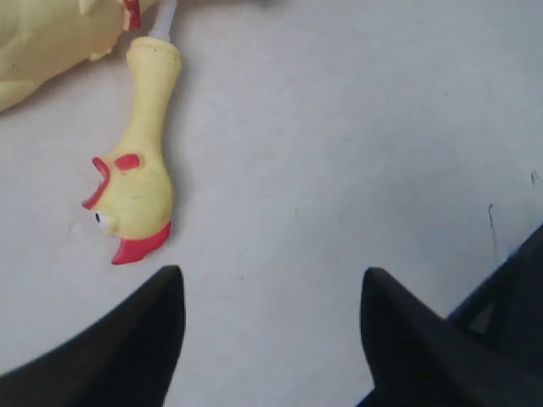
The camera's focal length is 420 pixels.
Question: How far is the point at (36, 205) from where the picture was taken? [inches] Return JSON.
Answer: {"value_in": 11.2}

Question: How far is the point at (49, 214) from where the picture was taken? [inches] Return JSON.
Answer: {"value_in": 11.3}

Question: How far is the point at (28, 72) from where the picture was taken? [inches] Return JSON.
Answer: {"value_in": 10.6}

